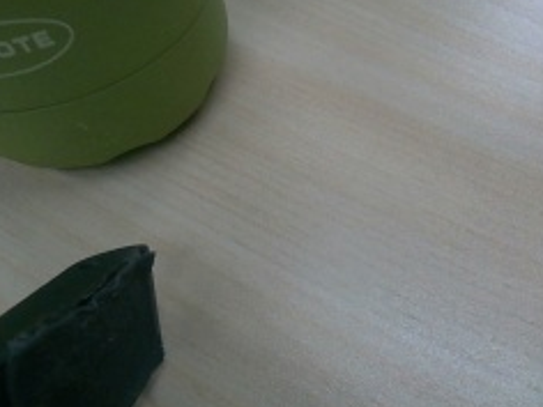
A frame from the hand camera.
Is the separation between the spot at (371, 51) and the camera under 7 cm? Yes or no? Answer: No
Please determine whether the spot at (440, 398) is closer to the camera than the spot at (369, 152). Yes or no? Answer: Yes
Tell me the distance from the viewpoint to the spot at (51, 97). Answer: ~9.9 cm
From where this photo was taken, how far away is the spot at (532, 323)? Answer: ~9.2 cm
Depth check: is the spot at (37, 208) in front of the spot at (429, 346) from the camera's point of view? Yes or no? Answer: No
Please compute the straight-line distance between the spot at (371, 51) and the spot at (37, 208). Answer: ~8.9 cm
